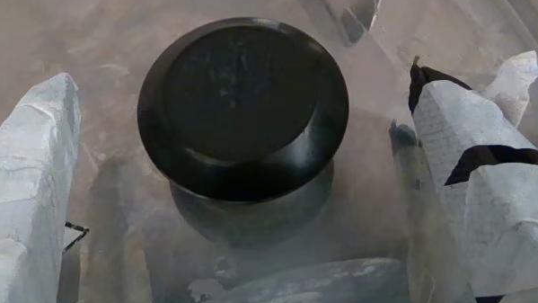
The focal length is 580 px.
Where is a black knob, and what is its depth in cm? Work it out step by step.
Location: (241, 117)
Edge pixels: (137, 110), (348, 110)
Apparent span = 348 - 137 = 211 px
Actual span: about 4.5 cm
Depth = focal length * actual span / apparent span = 580 * 4.5 / 211 = 12.4 cm
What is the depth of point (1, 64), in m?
0.166
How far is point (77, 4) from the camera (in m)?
0.173
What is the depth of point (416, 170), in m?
0.137
